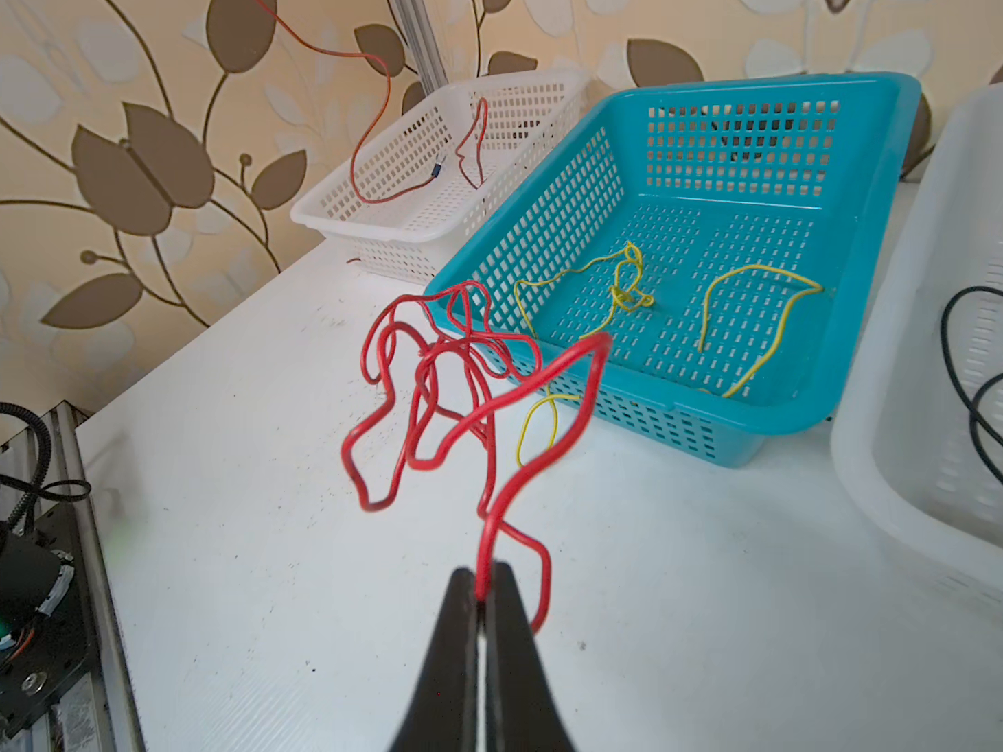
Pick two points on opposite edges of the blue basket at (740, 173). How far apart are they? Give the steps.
Actual size ≈ 26.2 cm
Edges: (513, 193), (870, 285)
Size in the image = √((870 − 513)² + (285 − 193)²) = 369 px
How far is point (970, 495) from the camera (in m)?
0.247
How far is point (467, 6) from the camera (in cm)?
70.1
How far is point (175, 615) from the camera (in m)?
0.354
